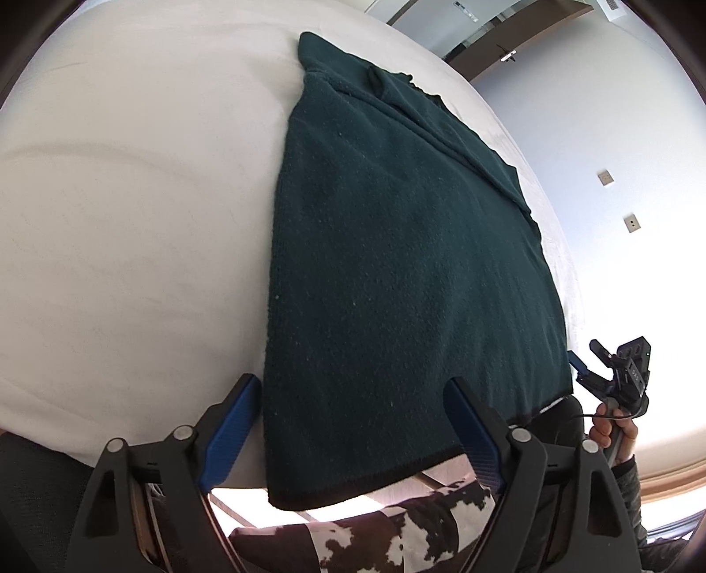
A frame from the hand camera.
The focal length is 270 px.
| the dark green knit garment at pixel (x=397, y=273) depth (mm) | 163 |
| the spot at pixel (x=440, y=119) depth (mm) | 319 |
| the spot at pixel (x=272, y=221) depth (mm) | 137 |
| the white bed at pixel (x=132, y=221) depth (mm) | 92 |
| the spot at pixel (x=506, y=317) depth (mm) | 230 |
| the spot at pixel (x=274, y=329) depth (mm) | 118 |
| the spot at pixel (x=506, y=317) / the spot at pixel (x=274, y=329) distance (mm) | 215 |
